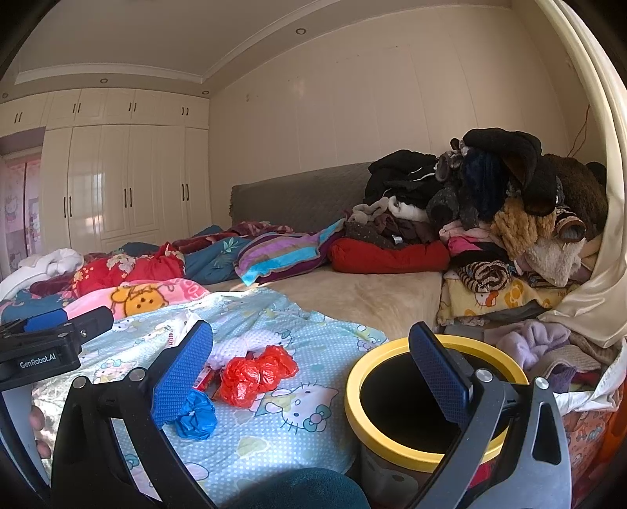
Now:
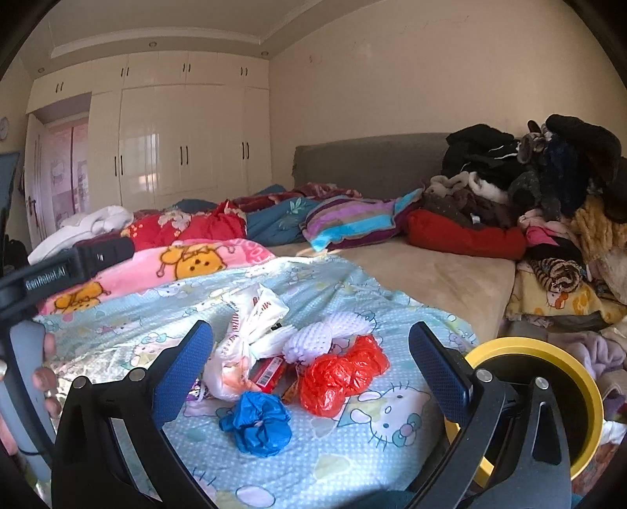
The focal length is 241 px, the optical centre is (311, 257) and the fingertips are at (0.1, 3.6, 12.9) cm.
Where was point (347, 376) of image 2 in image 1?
[256, 374]
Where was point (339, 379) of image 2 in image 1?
[248, 376]
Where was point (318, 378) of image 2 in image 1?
[232, 375]
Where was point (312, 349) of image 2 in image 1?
[228, 355]
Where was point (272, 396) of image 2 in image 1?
[200, 392]
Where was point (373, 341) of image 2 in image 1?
[281, 349]
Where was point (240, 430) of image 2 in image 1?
[178, 418]
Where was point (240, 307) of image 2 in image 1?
[175, 328]
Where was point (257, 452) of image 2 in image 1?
[192, 435]
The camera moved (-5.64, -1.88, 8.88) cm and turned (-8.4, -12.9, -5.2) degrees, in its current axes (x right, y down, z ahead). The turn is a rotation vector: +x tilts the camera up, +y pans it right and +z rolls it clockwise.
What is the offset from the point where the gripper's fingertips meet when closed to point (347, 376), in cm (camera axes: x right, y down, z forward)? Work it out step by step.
In image 1: (256, 374)
Lens distortion: large, but it has little effect on this depth
With the camera's turn undone = (256, 374) rotated by (8.4, 12.9, 5.2) degrees = (305, 328)
Shift in y = 328 - 376 = -48 px
Pixels from centre = 328 - 257 = 71 px
Depth = (focal length * move down - pixels from centre * move ahead) / shift = (241 * (-1.88) - 71 * 8.88) / (-48) = (-453.08 - 630.48) / (-48) = -1083.56 / (-48) = 22.6 cm
Right of the camera ~ 3.7 cm
Down from the camera ~ 12.5 cm
From the fingertips = (right, down, depth) - fingertips = (3.7, 12.5, 22.6) - (0.1, 3.6, 12.9) = (3.6, 8.9, 9.7) cm
Between the fingers? no
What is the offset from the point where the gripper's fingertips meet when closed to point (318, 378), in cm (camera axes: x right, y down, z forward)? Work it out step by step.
In image 1: (232, 375)
Lens distortion: too large to triangulate
Depth ~ 22.7 cm
Right of the camera ~ 0.7 cm
Down from the camera ~ 12.6 cm
From the fingertips = (right, down, depth) - fingertips = (0.7, 12.6, 22.7) - (0.1, 3.6, 12.9) = (0.6, 9.0, 9.8) cm
Between the fingers? no
